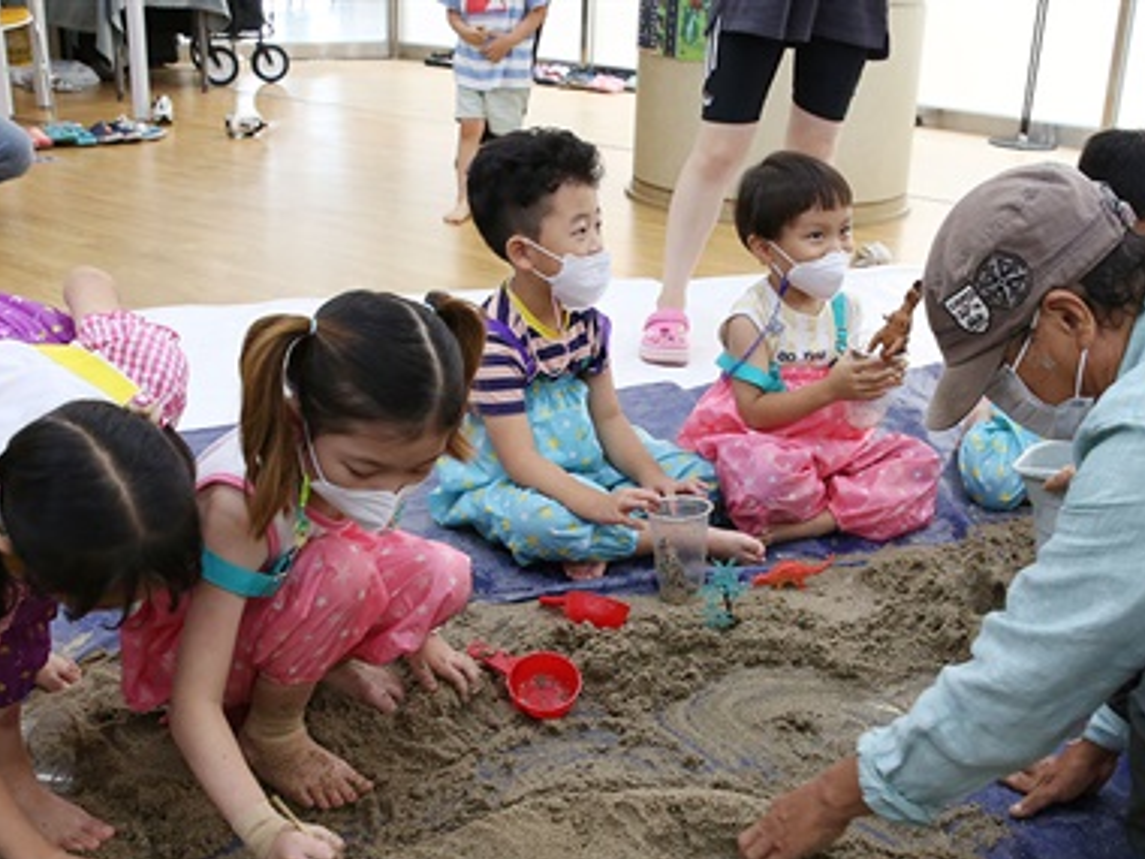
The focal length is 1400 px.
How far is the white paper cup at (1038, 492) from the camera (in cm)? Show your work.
Opposite edges: (1065, 440), (1036, 547)
True size ≈ 17.3 cm
Size in pixels = √((1065 − 1036)² + (547 − 440)²) = 111 px
Distance from the camera = focal length × true size / size in pixels = 1400 × 17.3 / 111 = 218.2 cm
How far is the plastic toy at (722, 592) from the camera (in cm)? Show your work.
Opposite edges: (727, 563), (714, 629)
True size ≈ 11.7 cm
Size in pixels = √((727 − 714)² + (629 − 563)²) = 67 px
Distance from the camera = focal length × true size / size in pixels = 1400 × 11.7 / 67 = 244.5 cm
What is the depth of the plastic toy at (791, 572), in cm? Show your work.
Opposite edges: (752, 585), (832, 562)
True size ≈ 15.3 cm
Size in pixels = √((832 − 752)² + (585 − 562)²) = 83 px
Distance from the camera = focal length × true size / size in pixels = 1400 × 15.3 / 83 = 258.1 cm
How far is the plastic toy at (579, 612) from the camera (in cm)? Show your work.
Opposite edges: (539, 599), (629, 616)
True size ≈ 15.3 cm
Size in pixels = √((629 − 539)² + (616 − 599)²) = 92 px
Distance from the camera = focal length × true size / size in pixels = 1400 × 15.3 / 92 = 232.8 cm
